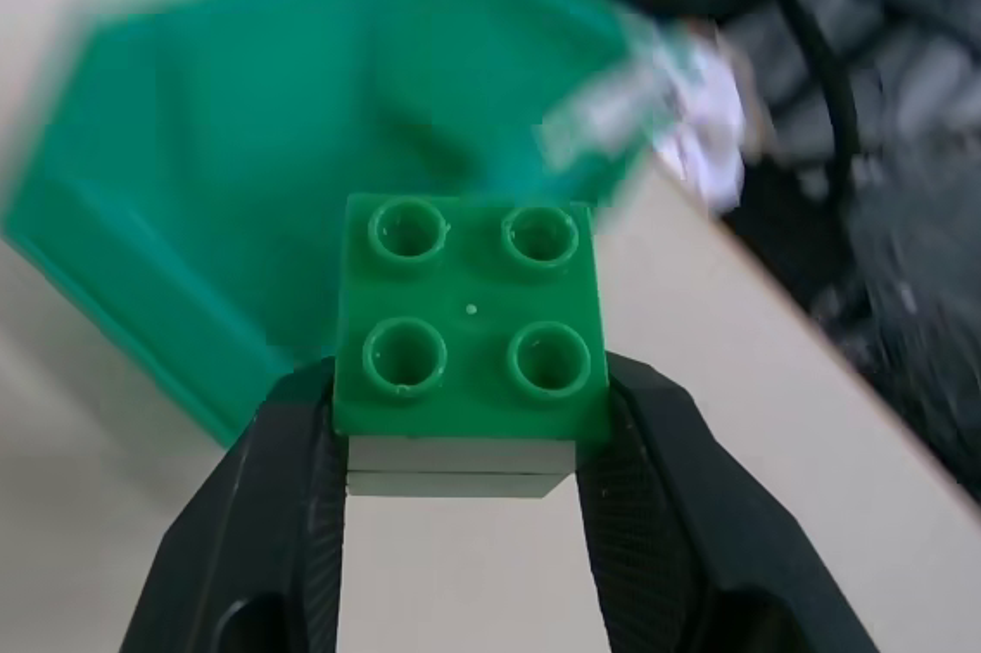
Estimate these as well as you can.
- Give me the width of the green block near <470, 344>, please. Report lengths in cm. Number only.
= 3.2
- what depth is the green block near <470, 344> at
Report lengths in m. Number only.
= 0.083
